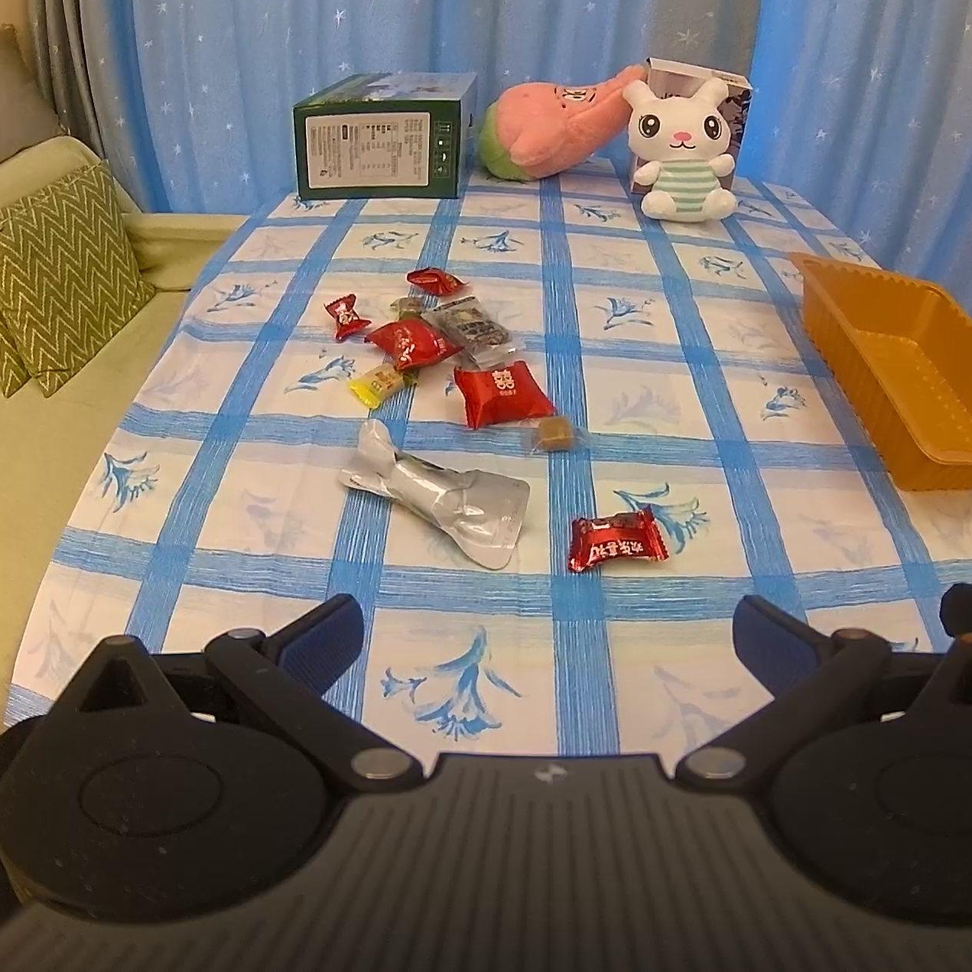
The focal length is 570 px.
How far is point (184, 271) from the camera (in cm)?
103.9
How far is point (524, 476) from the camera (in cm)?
35.2
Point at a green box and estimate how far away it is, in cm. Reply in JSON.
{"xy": [385, 138], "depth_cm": 57.1}
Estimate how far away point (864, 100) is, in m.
0.69
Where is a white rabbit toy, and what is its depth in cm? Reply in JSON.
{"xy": [683, 150], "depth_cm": 58.2}
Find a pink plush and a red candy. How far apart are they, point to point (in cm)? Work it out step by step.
Pink plush: at (557, 123), depth ≈ 62.8 cm
Red candy: at (617, 541), depth ≈ 30.8 cm
Offset in the image plane ≈ 46.8 cm
Depth offset = 62.8 − 30.8 = 32.0 cm
Distance = √(offset in the image plane² + depth offset²) = √(46.8² + 32.0²) = 56.7 cm
